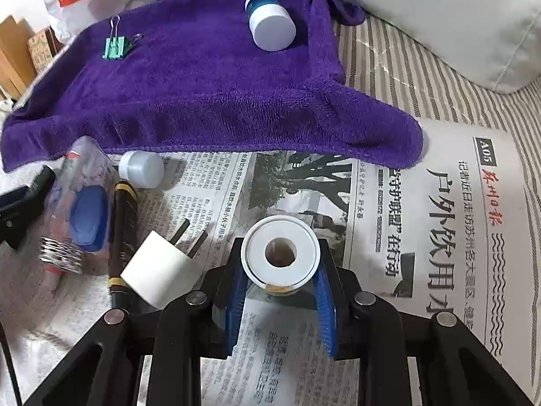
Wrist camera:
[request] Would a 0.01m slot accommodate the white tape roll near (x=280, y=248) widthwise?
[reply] no
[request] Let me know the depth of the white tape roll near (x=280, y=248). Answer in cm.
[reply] Somewhere near 10.2cm.
